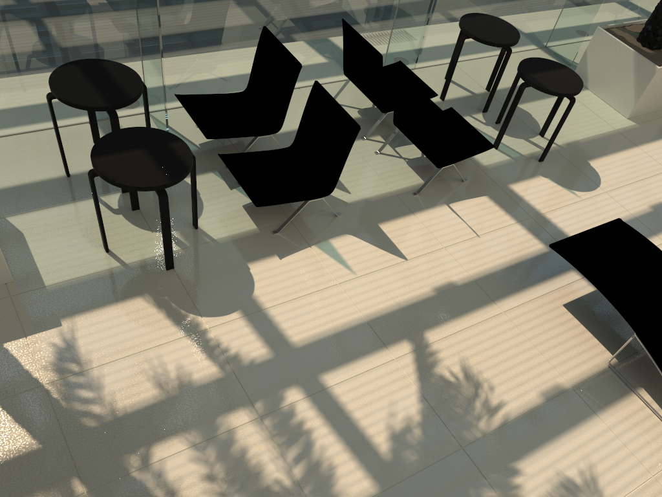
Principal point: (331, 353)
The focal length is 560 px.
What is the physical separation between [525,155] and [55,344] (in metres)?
5.10

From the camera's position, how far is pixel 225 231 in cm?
473

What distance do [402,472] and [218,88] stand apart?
4.32 m

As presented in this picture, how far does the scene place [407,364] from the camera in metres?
4.22

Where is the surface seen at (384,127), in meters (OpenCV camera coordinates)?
(0.57, -2.41, 6.04)

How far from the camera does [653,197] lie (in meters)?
6.10

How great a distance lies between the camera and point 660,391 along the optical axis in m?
4.47

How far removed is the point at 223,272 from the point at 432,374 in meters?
1.81

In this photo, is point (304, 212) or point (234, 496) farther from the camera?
point (304, 212)

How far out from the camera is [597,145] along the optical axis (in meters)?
6.55

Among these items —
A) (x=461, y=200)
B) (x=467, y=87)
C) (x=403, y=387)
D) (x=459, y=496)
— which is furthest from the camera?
(x=467, y=87)

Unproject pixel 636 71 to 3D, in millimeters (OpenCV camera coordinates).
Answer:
(3663, -3378, 6760)

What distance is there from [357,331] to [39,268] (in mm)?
2413

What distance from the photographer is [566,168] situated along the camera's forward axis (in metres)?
6.15

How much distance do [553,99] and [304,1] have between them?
340cm

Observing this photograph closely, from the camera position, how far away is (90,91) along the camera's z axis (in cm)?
427

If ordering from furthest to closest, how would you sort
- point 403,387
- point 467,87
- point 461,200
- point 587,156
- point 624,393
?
point 467,87 > point 587,156 > point 461,200 > point 624,393 > point 403,387

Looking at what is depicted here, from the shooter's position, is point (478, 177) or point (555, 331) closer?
point (555, 331)

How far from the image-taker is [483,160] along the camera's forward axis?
5.98 m

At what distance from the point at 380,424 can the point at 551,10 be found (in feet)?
21.7

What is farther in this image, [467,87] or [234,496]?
[467,87]

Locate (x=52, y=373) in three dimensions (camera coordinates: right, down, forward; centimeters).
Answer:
(-183, 13, 370)

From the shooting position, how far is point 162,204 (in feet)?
12.7
